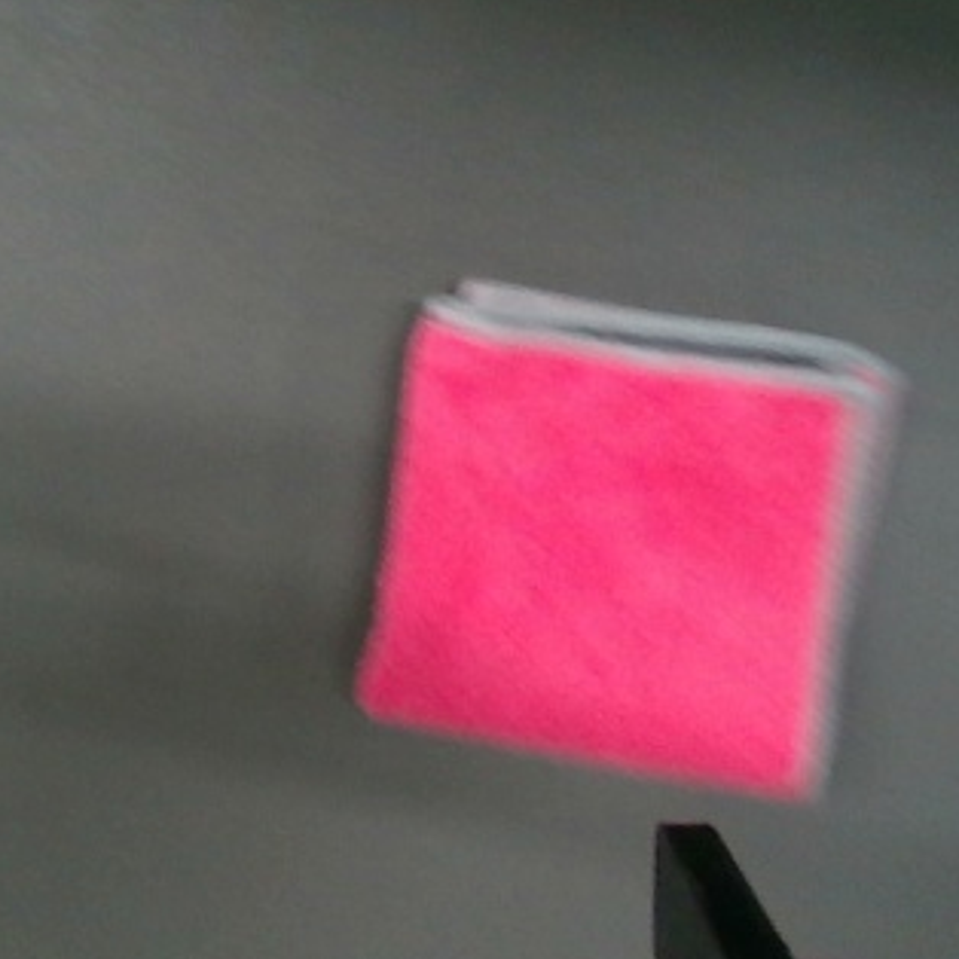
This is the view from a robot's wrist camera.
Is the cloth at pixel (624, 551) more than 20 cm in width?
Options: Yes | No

No

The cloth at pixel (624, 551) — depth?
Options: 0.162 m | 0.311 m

0.311 m

